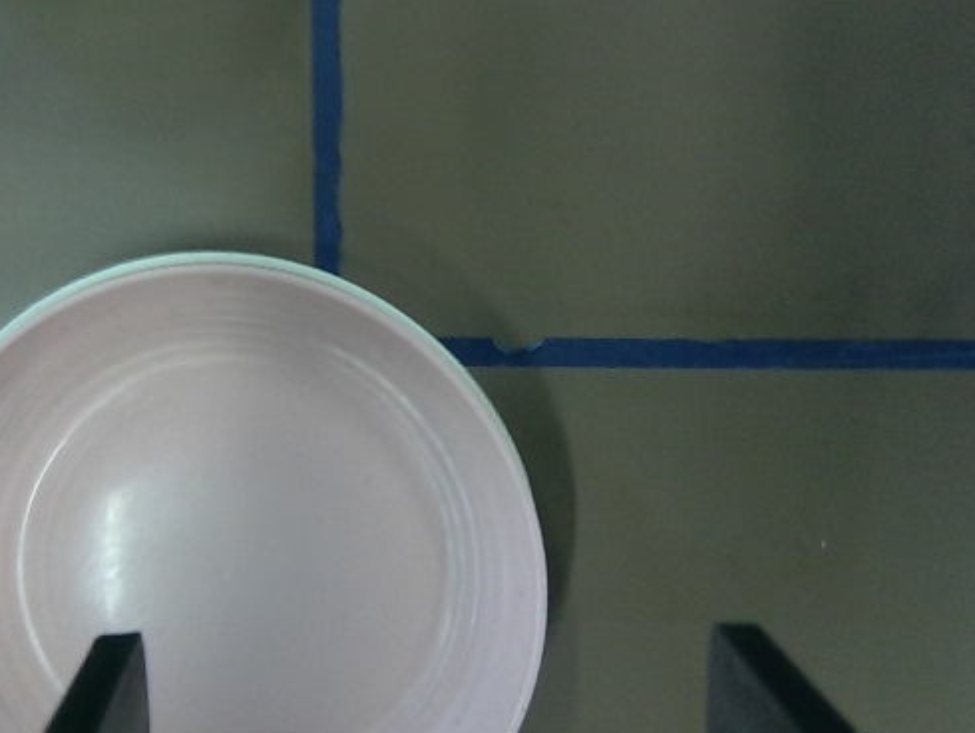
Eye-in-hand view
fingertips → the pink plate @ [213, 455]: 170 millimetres.
